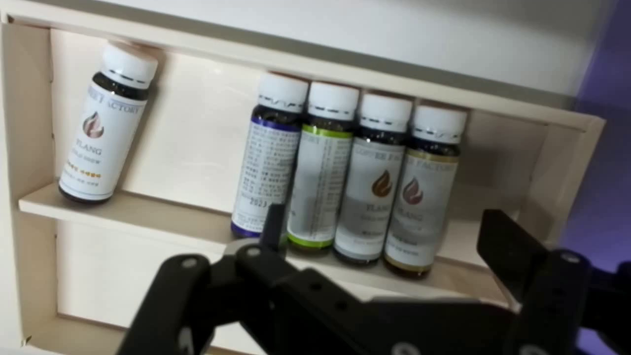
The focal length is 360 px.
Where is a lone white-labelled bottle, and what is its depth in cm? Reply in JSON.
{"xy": [106, 132], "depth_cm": 17.1}
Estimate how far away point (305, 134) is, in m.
0.166
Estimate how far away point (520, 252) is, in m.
0.129
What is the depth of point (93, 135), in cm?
17.0
